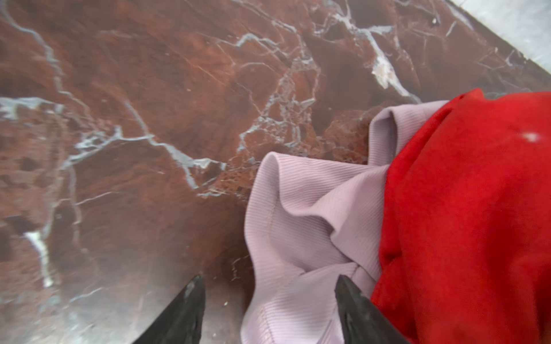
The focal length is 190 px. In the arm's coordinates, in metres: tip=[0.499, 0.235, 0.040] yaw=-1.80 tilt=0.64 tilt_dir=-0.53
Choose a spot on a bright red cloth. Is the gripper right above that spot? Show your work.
Bright red cloth: at (477, 208)
Going straight down, the gripper lands at: (259, 271)
Offset right in the image ≈ 0.090 m
Offset up in the image ≈ 0.033 m
Image right, in the arm's axes = (cos(yaw), sin(yaw)) = (cos(-1.80), sin(-1.80)) = (-0.227, -0.974)
Image up, in the arm's axes = (-sin(yaw), cos(yaw)) = (0.974, -0.227)
Move = offset right × image right + offset up × image up = 0.090 × (-0.227, -0.974) + 0.033 × (0.974, -0.227) = (0.012, -0.095) m
New position = tip + move = (0.499, 0.235) + (0.012, -0.095) = (0.511, 0.140) m
Distance to move = √(0.012² + (-0.095)²) = 0.096 m
Lined up (within 0.02 m)? 0.096 ≥ 0.02, so no
